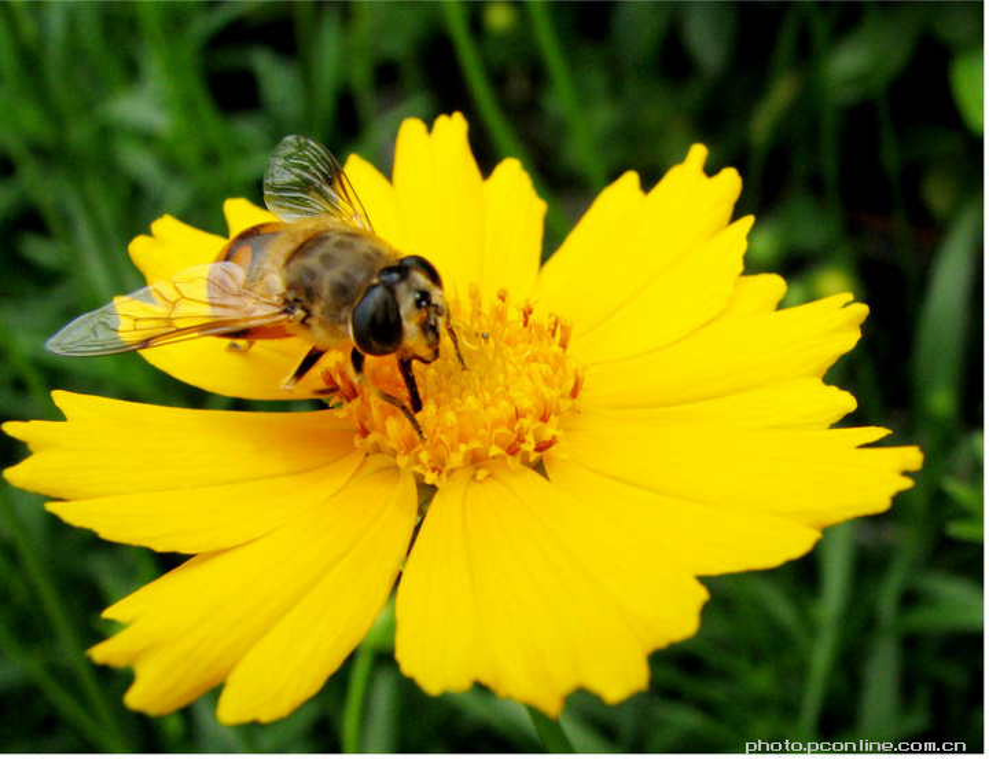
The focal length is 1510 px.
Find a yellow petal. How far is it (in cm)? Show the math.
Location: (746, 464)
Endpoints: (565, 442), (911, 483)
Apparent size = √((911 − 565)² + (483 − 442)²) = 348 px
Actual size ≈ 1.7 cm
Distance = focal length × actual size / apparent size = 1510 × 1.7 / 348 = 7.4 cm
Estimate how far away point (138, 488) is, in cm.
7.3
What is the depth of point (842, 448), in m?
0.071
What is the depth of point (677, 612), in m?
0.064
